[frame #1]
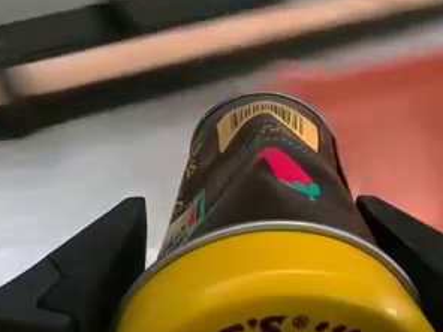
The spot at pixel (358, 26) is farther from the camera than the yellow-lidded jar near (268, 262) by 12.2 in.
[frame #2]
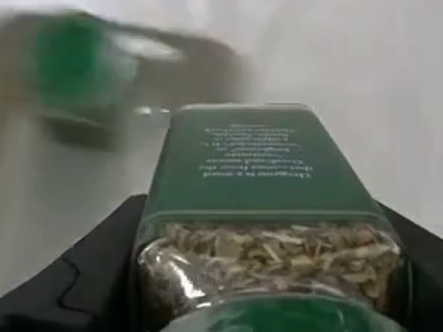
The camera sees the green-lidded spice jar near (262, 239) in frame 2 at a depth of 2.9 in.
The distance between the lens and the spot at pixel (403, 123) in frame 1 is 15.0 in.
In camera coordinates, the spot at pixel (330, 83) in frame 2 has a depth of 13.4 in.
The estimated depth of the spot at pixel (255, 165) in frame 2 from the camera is 3.7 in.
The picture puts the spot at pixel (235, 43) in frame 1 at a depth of 13.6 in.
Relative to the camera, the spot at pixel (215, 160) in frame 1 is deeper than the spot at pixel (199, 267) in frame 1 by 1.3 in.
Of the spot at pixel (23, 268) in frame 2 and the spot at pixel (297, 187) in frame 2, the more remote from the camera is the spot at pixel (23, 268) in frame 2.
